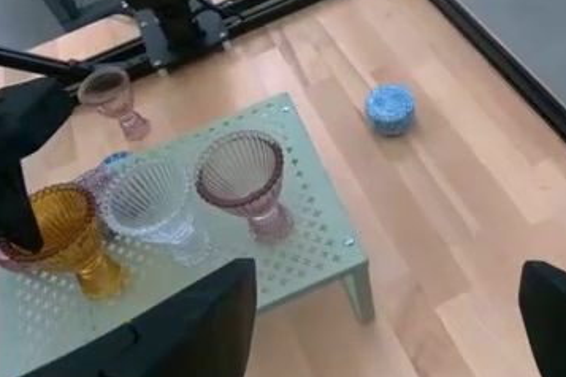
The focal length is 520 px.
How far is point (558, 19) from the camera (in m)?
1.913
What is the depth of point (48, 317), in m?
0.435
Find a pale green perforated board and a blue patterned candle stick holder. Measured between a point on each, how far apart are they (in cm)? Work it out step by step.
Pale green perforated board: pixel (43, 322), depth ≈ 43.3 cm
Blue patterned candle stick holder: pixel (389, 100), depth ≈ 64.0 cm
Difference in the image plane ≈ 38.4 cm
Depth difference = 64.0 - 43.3 = 20.7 cm
Straight-line distance = √(difference in the image plane² + depth difference²) = √(38.4² + 20.7²) = 43.6 cm
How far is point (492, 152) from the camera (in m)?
0.622
